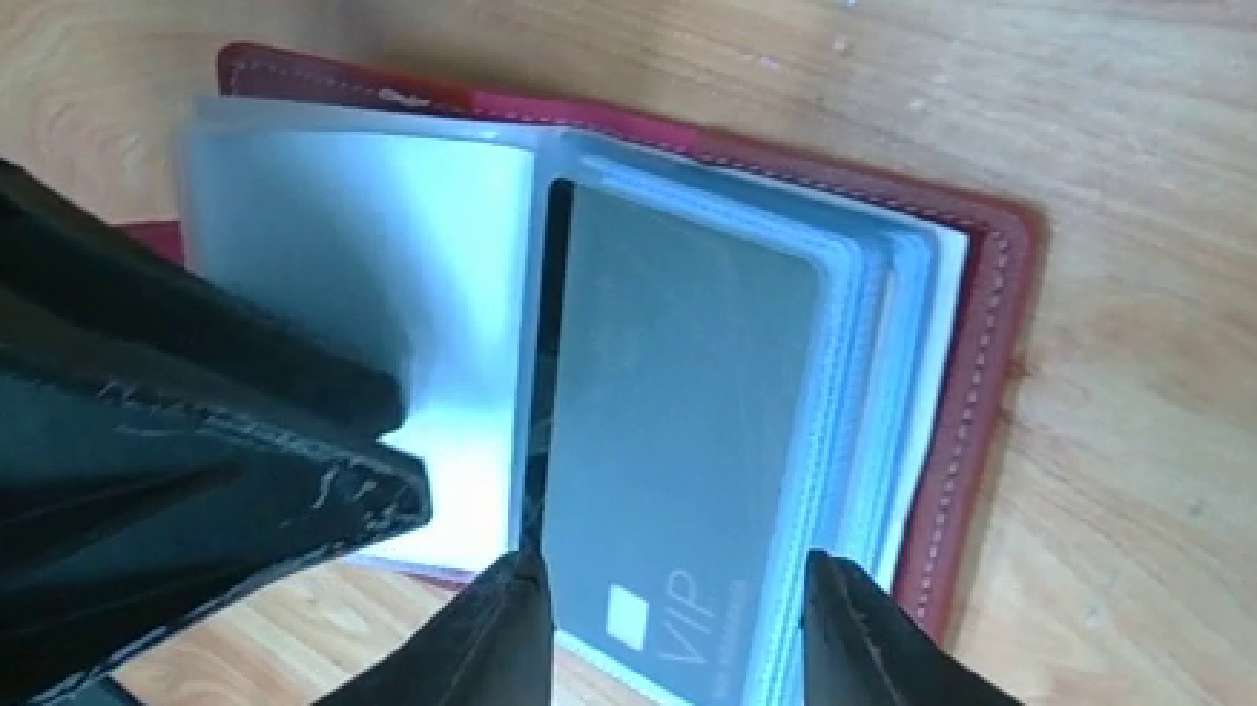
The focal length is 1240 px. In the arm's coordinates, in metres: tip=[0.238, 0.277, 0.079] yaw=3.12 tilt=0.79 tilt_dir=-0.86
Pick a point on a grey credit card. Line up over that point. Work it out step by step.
Grey credit card: at (690, 305)
Spot straight below the gripper: (829, 461)
Error right in the picture ≈ -0.025 m
Error up in the picture ≈ 0.021 m
Picture right, in the arm's axes = (cos(yaw), sin(yaw)) = (cos(3.12), sin(3.12)) = (-1.000, 0.022)
Picture up, in the arm's axes = (-sin(yaw), cos(yaw)) = (-0.022, -1.000)
Move = error right × picture right + error up × picture up = -0.025 × (-1.000, 0.022) + 0.021 × (-0.022, -1.000) = (0.025, -0.022) m
New position = tip + move = (0.238, 0.277) + (0.025, -0.022) = (0.263, 0.255) m
Length of the move = √(0.025² + (-0.022)²) = 0.033 m
Already lined up (within 0.02 m)? 0.033 ≥ 0.02, so no
